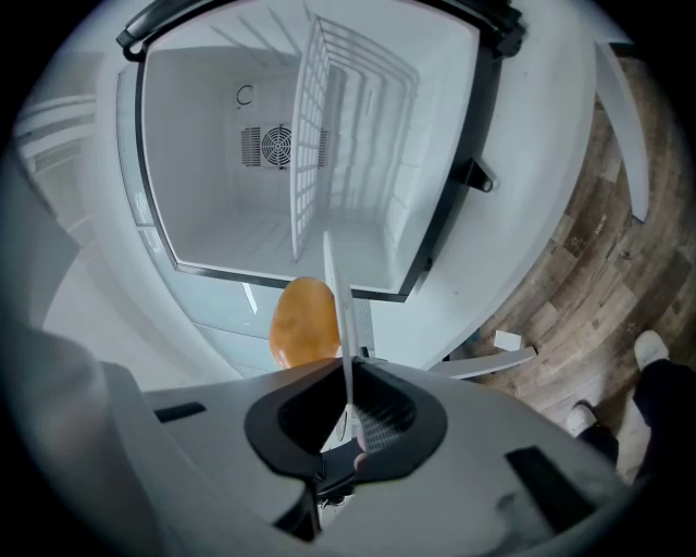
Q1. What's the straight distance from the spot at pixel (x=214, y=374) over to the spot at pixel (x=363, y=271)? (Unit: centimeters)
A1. approx. 453.6cm

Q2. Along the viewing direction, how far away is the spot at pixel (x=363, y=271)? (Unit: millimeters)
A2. approx. 276mm

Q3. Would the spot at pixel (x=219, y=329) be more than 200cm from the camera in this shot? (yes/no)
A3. no

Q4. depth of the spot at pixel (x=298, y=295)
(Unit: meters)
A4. approx. 0.131m

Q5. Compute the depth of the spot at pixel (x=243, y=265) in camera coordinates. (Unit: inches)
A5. approx. 9.6in

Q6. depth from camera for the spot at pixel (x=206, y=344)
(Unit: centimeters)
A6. approx. 169.6cm

